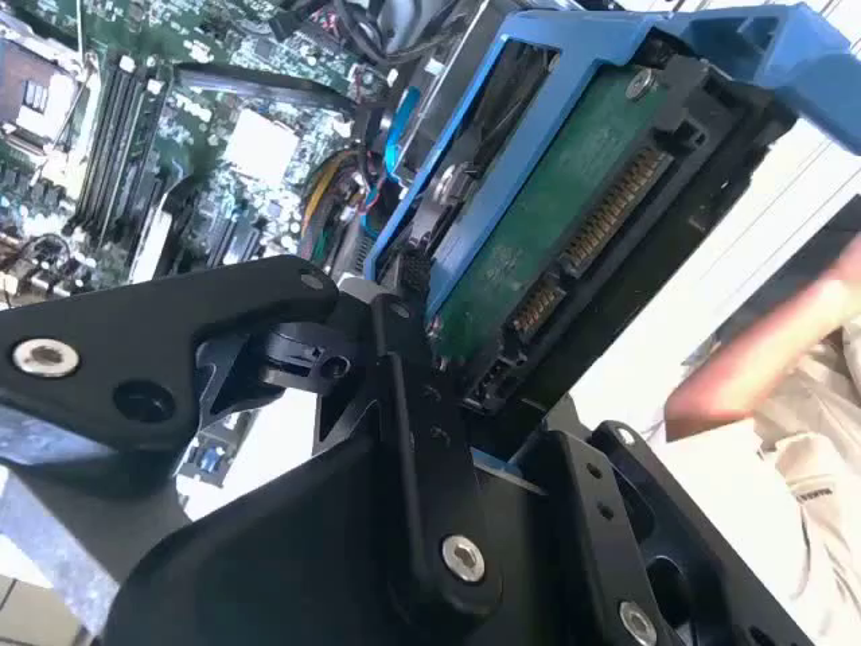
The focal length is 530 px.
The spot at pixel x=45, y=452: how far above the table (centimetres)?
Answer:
37.7
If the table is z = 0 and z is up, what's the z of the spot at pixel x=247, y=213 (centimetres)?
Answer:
0.0
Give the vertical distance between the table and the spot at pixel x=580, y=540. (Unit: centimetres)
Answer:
37.2
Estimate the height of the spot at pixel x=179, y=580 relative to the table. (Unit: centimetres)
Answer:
38.9
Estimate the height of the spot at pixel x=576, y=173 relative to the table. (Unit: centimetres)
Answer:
32.1
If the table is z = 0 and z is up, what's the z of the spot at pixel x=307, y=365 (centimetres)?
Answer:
33.4
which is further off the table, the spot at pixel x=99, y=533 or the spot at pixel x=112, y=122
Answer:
spot at pixel x=99, y=533
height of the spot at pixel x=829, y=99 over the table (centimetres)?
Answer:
34.5
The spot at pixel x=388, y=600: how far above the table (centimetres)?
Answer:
38.6
